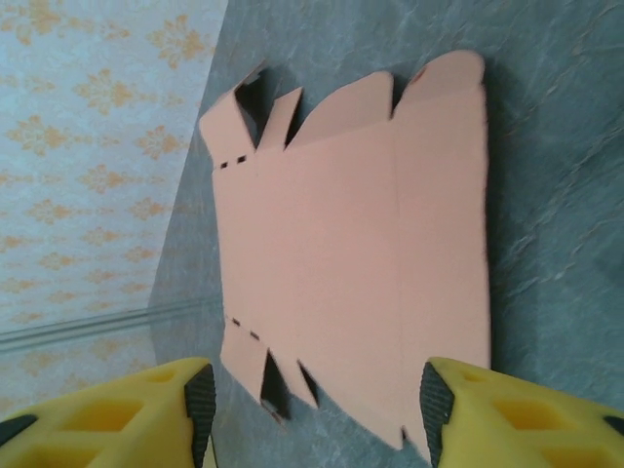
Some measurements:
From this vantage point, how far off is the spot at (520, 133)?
14 centimetres
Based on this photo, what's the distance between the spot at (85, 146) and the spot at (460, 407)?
49 centimetres
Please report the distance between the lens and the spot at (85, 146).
44 centimetres
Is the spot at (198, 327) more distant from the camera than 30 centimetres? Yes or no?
yes
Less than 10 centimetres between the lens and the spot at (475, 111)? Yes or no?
no
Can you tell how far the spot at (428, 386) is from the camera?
9 centimetres
